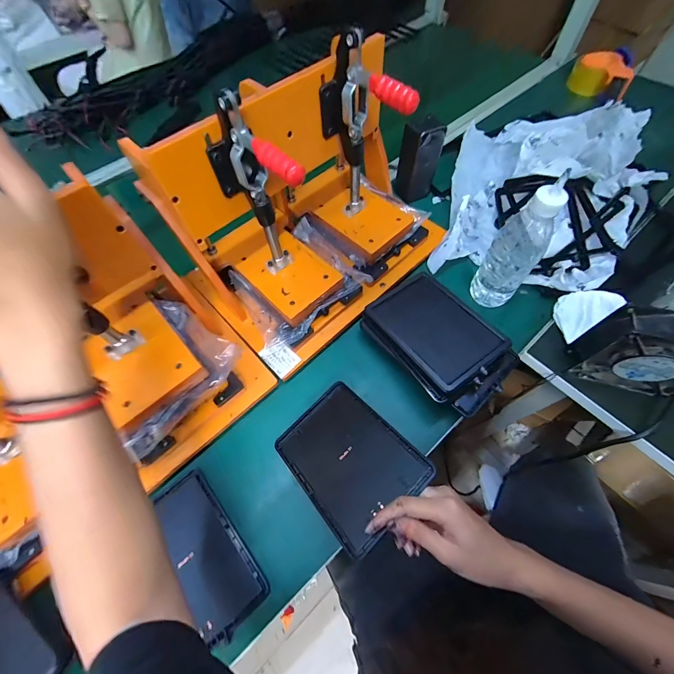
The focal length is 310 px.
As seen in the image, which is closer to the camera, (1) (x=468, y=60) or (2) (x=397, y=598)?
(2) (x=397, y=598)

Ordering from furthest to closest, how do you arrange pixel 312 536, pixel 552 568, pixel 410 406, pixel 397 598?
pixel 397 598, pixel 410 406, pixel 312 536, pixel 552 568

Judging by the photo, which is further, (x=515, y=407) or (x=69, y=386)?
(x=515, y=407)

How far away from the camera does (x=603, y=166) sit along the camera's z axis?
0.49 meters

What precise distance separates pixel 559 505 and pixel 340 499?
38.1 centimetres

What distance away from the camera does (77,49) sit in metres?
1.61

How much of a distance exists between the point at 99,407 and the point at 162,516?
212mm

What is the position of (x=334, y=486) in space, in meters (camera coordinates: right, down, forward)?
(-0.003, 0.196, 0.406)

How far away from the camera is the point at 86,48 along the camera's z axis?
5.237 ft

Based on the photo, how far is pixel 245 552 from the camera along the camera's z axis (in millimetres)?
350

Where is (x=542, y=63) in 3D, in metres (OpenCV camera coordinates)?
(0.575, -0.766, 0.866)

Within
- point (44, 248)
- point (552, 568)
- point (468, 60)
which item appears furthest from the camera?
point (468, 60)

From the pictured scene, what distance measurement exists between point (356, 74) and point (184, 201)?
0.775ft

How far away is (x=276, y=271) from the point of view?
457mm

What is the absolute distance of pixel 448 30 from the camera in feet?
3.70

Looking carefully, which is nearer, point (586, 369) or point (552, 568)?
point (552, 568)

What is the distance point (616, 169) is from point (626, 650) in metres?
0.61

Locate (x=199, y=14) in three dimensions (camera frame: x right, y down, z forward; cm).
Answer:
(-45.2, -105.7, 101.5)

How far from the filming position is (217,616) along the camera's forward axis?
1.062 feet

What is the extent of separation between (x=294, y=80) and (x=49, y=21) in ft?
7.06

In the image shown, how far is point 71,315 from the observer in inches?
7.88

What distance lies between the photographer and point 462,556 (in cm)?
27.3

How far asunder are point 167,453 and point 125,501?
0.554ft
